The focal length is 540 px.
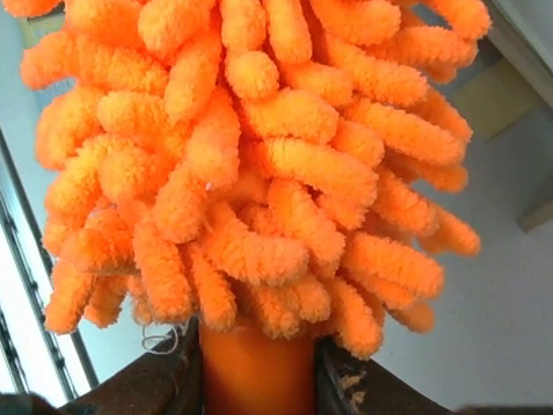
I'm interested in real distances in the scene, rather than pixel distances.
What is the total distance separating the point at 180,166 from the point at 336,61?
1.32 inches

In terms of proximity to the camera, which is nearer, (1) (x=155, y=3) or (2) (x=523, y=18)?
(1) (x=155, y=3)

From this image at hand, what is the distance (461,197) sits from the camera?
1.474 ft

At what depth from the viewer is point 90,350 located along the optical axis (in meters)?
0.384

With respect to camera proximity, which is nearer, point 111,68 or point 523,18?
point 111,68

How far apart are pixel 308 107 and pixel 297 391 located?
0.176 feet

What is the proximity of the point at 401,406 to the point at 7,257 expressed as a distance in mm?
394

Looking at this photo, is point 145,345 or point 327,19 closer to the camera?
point 327,19

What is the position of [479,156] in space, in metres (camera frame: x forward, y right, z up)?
(0.463, 0.173, 0.043)

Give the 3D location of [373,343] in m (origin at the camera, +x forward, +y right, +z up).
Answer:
(0.099, 0.018, -0.025)

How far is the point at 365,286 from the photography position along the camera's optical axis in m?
0.101

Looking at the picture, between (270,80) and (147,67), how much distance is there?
2.1 cm

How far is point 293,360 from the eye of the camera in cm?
10.1

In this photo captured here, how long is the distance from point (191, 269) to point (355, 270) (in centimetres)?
3.0

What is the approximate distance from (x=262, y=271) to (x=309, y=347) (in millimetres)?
28

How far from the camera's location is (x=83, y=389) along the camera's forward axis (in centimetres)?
37.4

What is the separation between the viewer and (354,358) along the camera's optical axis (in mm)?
99

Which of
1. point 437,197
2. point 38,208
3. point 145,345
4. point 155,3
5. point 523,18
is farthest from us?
point 437,197

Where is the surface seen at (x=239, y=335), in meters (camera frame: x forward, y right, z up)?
(0.099, -0.007, -0.024)

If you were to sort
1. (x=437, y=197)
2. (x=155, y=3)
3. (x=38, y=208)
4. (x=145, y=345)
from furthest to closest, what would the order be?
1. (x=437, y=197)
2. (x=38, y=208)
3. (x=145, y=345)
4. (x=155, y=3)

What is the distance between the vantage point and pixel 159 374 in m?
0.089

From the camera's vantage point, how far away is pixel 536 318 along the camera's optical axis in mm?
422

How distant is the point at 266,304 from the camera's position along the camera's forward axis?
0.094m
